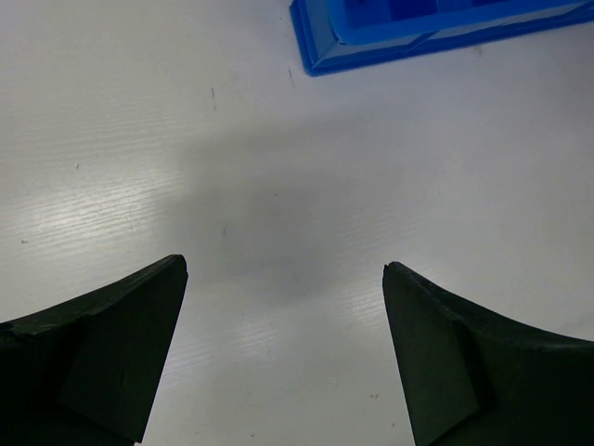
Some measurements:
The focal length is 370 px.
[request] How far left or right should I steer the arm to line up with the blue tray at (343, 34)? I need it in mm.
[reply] 32 to the right
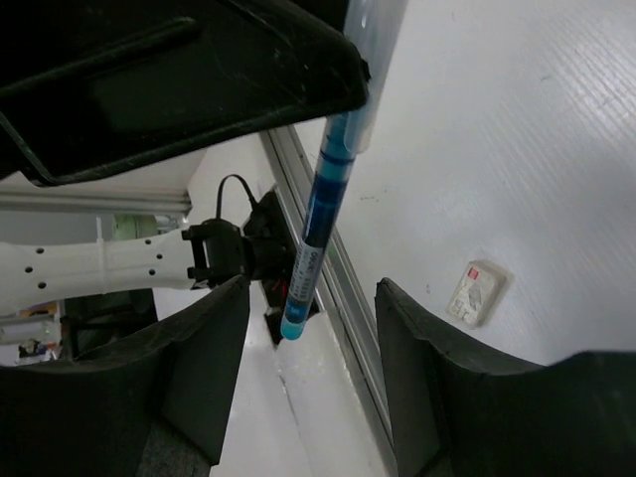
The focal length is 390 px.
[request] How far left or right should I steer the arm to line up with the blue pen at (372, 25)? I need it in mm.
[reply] 15 to the right
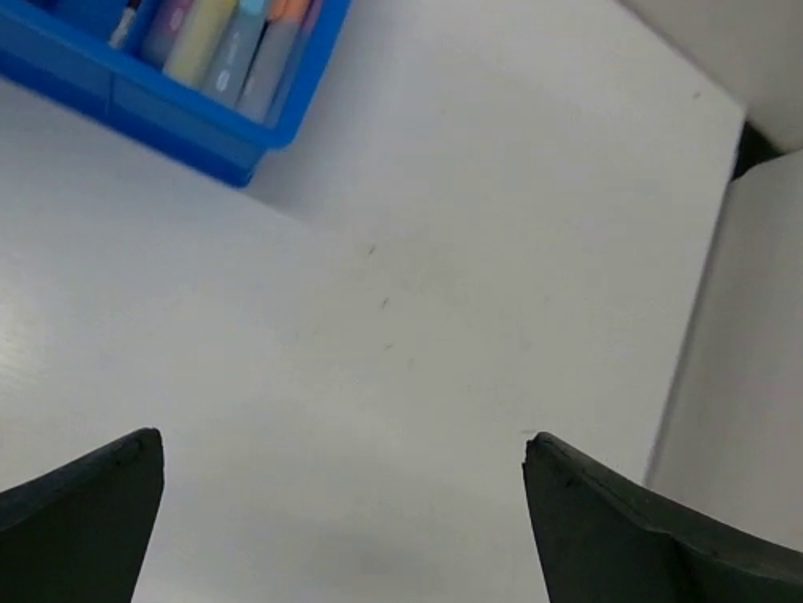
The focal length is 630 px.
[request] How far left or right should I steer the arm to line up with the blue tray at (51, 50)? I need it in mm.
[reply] 147 to the left
